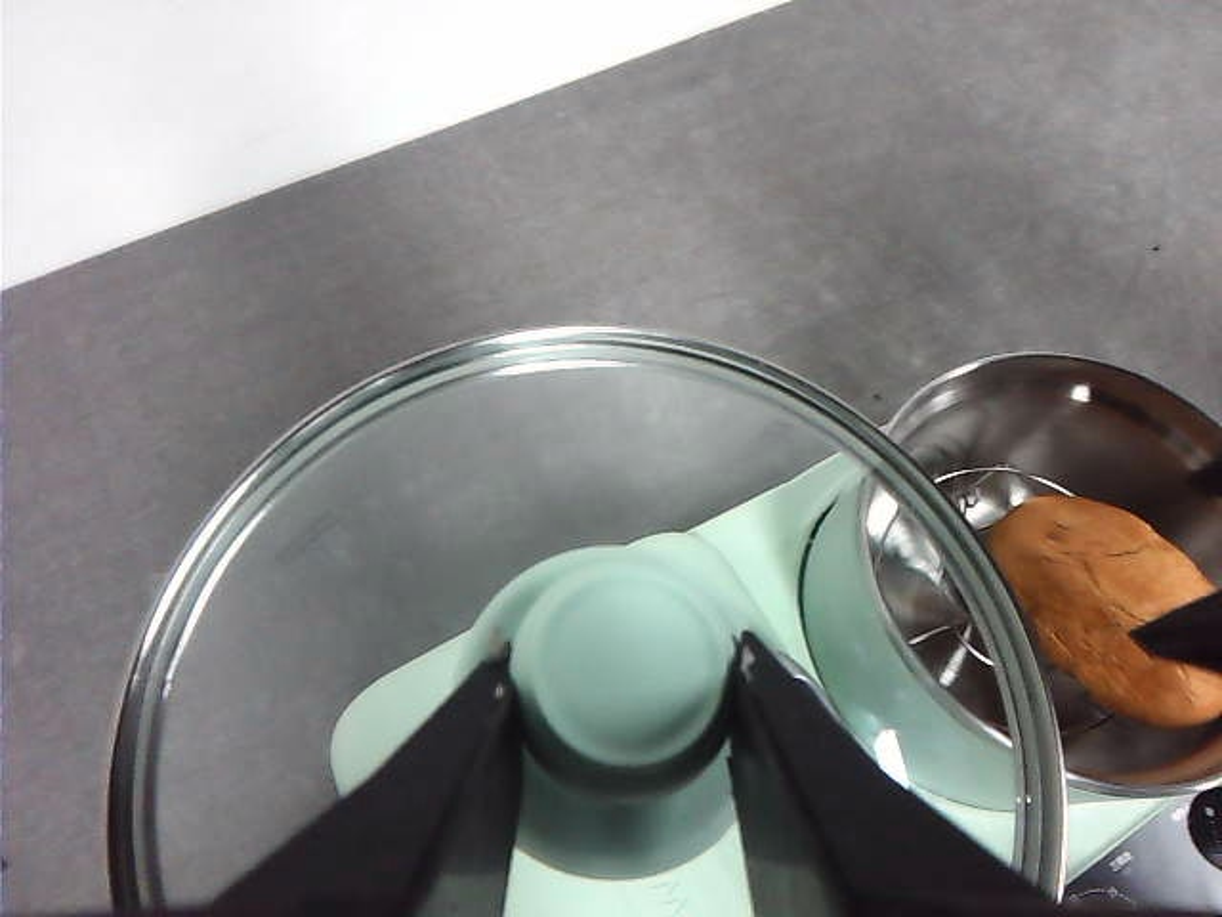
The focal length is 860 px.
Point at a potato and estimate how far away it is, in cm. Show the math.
Position in the image: (1106, 602)
Edges: (1063, 672), (1171, 544)
Size in pixels = sqrt((1171 - 1063)^2 + (672 - 544)^2) = 167 px
Physical size ≈ 5.8 cm
Distance = focal length * physical size / size in pixels = 860 * 5.8 / 167 = 29.9 cm
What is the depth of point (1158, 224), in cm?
54.8
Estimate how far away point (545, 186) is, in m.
0.529
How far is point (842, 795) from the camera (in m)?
0.080
